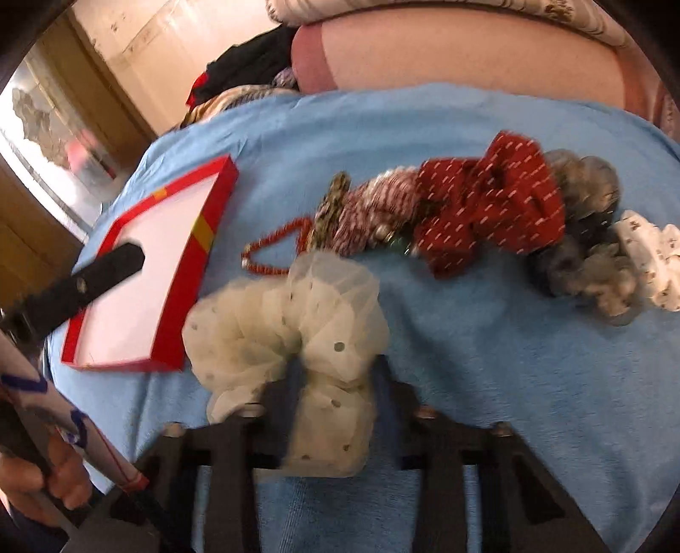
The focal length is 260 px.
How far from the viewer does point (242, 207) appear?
23.3cm

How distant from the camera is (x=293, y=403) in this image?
8.8cm

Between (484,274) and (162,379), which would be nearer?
(484,274)

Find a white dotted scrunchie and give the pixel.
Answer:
(650, 264)

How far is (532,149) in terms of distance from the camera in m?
0.086

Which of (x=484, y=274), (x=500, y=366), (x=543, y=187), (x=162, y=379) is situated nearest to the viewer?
(x=543, y=187)

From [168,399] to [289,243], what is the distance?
14.8cm

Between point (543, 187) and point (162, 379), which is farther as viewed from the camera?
point (162, 379)

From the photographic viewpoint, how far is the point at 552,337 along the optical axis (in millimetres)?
100

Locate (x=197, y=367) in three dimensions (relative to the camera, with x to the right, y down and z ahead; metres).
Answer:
(-0.071, 0.038, 0.117)

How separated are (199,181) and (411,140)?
264 millimetres

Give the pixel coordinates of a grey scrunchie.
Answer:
(591, 264)

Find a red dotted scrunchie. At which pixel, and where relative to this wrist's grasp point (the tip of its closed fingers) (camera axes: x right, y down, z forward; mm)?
(489, 213), offset (68, -72, -31)

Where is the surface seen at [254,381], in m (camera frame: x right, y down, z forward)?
(-0.037, 0.040, 0.110)

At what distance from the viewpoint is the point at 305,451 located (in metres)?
0.083

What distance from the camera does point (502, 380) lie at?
98mm

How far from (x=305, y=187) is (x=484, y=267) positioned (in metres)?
0.157

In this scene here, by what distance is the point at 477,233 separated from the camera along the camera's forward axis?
0.348 ft

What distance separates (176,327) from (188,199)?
0.665ft

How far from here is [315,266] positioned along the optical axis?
12.8 centimetres

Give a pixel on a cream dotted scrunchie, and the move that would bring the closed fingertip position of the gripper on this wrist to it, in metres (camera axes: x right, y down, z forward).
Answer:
[293, 323], offset (-0.021, -0.022, -0.008)
